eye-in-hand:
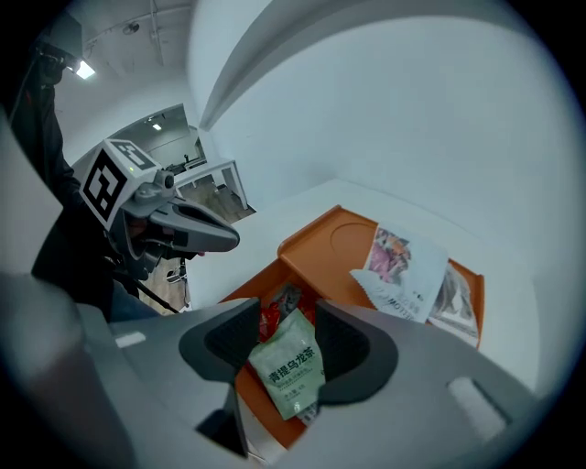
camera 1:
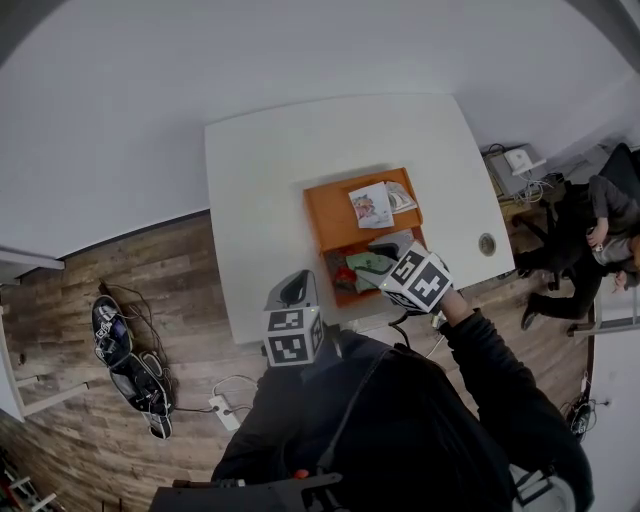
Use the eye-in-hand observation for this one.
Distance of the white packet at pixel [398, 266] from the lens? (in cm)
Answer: approx. 10.4 cm
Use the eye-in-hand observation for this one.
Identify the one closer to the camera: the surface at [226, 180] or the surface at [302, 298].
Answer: the surface at [302, 298]
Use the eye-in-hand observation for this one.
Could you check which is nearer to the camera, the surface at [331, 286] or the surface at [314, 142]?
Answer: the surface at [331, 286]
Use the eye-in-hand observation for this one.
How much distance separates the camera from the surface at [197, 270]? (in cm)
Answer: approx. 26.6 cm
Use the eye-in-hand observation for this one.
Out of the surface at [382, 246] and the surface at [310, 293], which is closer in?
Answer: the surface at [382, 246]
